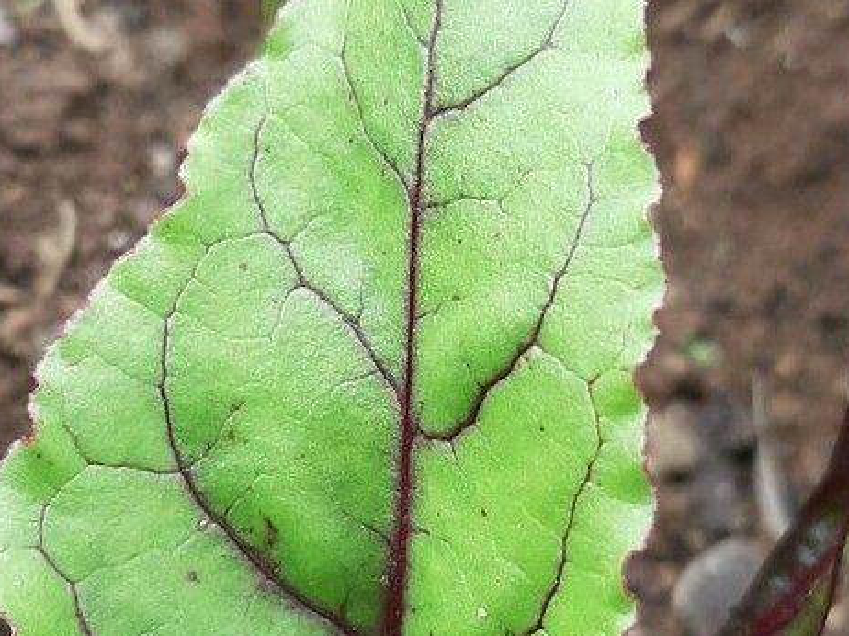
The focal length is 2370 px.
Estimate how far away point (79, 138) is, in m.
0.355
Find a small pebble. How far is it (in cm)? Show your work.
Position in the image: (715, 585)
Endpoints: (684, 627), (748, 541)
Apparent size = √((748 − 684)² + (627 − 541)²) = 107 px
Actual size ≈ 1.6 cm
Distance = focal length × actual size ÷ apparent size = 2370 × 1.6 ÷ 107 = 35.4 cm
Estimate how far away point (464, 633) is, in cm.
26.3
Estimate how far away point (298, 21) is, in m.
0.249
